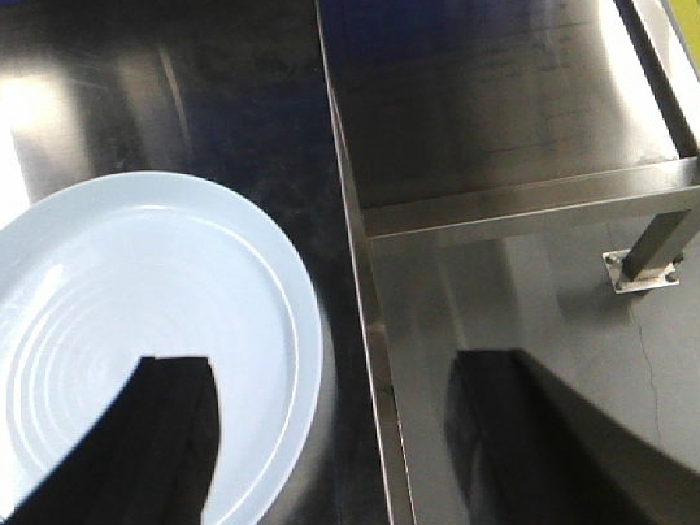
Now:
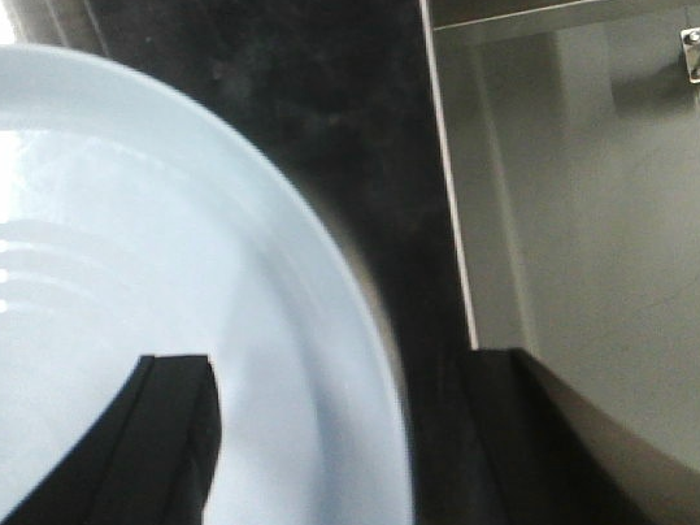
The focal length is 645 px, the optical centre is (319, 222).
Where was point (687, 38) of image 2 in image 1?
[608, 259]
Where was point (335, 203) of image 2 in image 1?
[297, 246]
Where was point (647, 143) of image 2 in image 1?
[593, 346]
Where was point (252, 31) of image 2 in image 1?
[263, 175]
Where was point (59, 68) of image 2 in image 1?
[177, 183]
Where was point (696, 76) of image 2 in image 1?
[619, 287]
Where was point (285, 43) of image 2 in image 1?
[277, 180]
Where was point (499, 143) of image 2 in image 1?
[467, 344]
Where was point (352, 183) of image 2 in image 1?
[305, 237]
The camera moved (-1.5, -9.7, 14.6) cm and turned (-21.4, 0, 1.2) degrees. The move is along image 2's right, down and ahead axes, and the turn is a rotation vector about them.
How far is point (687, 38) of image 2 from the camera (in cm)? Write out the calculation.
Match in image 1: (608, 259)
Lens distortion: small
Corrected for the turn = (608, 259) rotated by (21.4, 0, -1.2) degrees = (621, 4)
Disparity in x = 621 - 687 = -66 px
Pixels from centre = 621 - 319 = 302 px
Depth = (focal length × move right - pixels from centre × move ahead) / disparity = (645 × (-1.5) - 302 × 14.6) / (-66) = (-967.5 - 4409.2) / (-66) = -5376.7 / (-66) = 81.5 cm
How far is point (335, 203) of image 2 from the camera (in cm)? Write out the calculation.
Match in image 1: (297, 246)
Lens distortion: small
Corrected for the turn = (297, 246) rotated by (21.4, 0, -1.2) degrees = (294, -3)
Disparity in y = -3 - 203 = -206 px
Pixels from centre = -3 - 222 = -225 px
Depth = (focal length × move down - pixels from centre × move ahead) / disparity = (645 × (-9.7) - (-225) × 14.6) / (-206) = (-6256.5 - (-3285)) / (-206) = -2971.5 / (-206) = 14.4 cm
